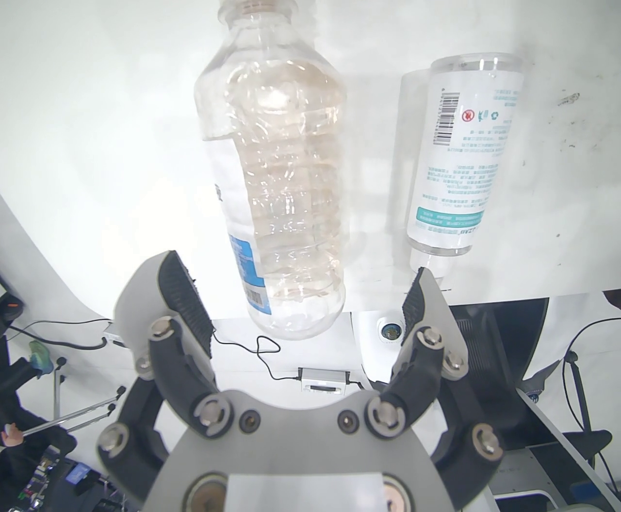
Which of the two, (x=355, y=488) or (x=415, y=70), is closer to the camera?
(x=355, y=488)

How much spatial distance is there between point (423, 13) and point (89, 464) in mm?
5563

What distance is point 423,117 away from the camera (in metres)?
0.128

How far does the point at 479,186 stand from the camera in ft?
0.353

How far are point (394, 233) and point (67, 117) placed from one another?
0.790 ft

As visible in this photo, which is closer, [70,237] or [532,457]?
[70,237]

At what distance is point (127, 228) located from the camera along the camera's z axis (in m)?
0.187

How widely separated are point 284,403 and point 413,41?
1.734 meters

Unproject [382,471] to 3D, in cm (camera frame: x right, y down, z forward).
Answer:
(1.8, 4.8, 5.0)

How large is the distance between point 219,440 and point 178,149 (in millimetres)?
162

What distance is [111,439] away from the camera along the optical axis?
0.062m

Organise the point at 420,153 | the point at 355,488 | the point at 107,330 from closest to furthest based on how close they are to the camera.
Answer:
the point at 355,488, the point at 420,153, the point at 107,330

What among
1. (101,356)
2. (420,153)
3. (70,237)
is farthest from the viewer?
(101,356)

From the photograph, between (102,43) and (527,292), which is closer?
(102,43)

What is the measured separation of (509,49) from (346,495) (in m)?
0.193

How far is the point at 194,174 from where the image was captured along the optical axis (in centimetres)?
15.8

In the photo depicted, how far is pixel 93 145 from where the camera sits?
0.152 metres

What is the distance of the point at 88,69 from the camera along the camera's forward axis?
12.6 cm

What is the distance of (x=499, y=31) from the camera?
101 mm

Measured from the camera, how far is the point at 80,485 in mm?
2995

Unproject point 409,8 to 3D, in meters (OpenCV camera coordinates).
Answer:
(0.052, -0.121, 0.102)

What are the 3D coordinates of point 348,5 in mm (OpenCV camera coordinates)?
(22, -123, 104)

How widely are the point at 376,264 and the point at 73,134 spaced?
238 mm
